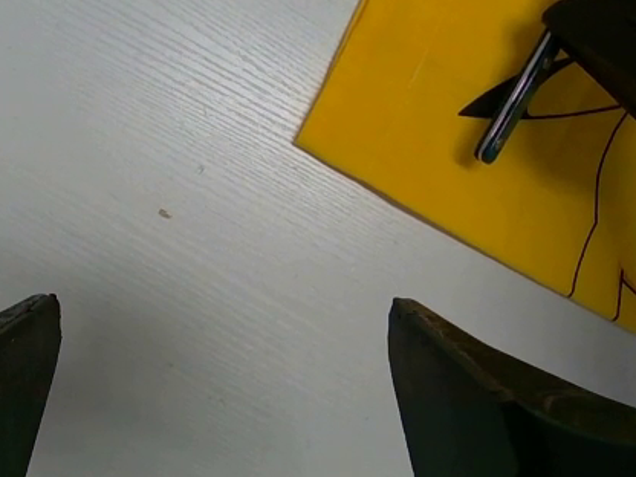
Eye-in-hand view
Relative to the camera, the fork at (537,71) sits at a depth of 0.32 metres.
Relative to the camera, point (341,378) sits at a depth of 0.33 metres.
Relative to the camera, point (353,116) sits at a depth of 0.32 metres.
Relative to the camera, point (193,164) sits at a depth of 0.30 metres.
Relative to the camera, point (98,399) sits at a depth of 0.30 metres.
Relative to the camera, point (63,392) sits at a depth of 0.30 metres.
